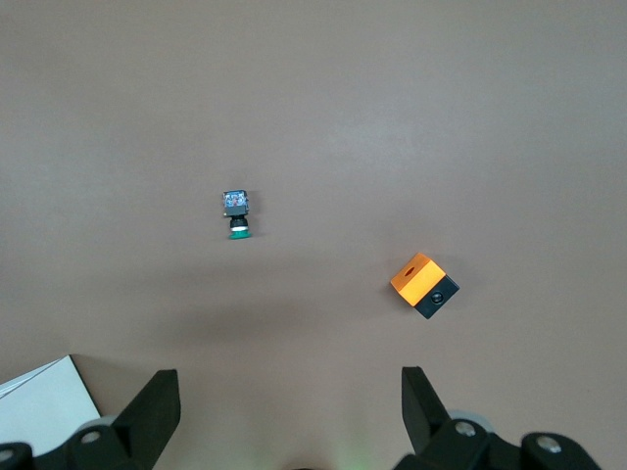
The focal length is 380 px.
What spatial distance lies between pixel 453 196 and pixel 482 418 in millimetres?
410

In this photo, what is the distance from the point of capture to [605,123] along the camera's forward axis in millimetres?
621

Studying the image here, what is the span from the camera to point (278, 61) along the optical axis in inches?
24.15

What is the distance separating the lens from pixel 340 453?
698 mm

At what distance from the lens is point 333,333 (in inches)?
26.35

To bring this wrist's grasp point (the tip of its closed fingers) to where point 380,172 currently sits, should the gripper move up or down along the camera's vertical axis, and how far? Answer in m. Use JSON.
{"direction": "up", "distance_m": 0.166}

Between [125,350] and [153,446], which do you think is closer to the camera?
[153,446]

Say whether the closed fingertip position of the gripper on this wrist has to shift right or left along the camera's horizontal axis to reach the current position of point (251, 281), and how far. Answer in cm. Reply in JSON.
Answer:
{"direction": "left", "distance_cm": 10.1}

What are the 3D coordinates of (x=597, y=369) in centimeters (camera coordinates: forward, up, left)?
(67.3, -23.9, -50.4)

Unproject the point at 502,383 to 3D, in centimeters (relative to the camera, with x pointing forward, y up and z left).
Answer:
(67.8, -26.5, -33.6)

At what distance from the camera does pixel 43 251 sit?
2.143 ft

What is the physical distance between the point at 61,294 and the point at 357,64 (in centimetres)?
64.4

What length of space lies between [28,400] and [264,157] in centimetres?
51.3

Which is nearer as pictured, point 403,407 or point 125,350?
point 403,407

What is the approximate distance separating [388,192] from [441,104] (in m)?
0.17

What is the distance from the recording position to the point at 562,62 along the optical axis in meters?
0.61

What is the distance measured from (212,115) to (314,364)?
0.47 metres

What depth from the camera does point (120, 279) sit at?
0.66 meters

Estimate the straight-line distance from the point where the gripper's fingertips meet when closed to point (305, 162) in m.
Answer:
0.50

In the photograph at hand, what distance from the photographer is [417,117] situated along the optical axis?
623 millimetres

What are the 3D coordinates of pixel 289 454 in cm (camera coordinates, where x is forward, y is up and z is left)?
(69.9, -40.6, 4.9)

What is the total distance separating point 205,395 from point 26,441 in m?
0.26

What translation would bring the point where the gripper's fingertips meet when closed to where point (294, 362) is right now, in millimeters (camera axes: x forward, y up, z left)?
(513, -166, 27)

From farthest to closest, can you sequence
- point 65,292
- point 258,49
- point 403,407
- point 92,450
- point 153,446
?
point 65,292 > point 258,49 > point 403,407 > point 153,446 > point 92,450

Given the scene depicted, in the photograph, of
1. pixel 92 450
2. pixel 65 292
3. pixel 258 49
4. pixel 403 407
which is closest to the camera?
pixel 92 450

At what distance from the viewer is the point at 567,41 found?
1.987 feet

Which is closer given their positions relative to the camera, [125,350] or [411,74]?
[411,74]
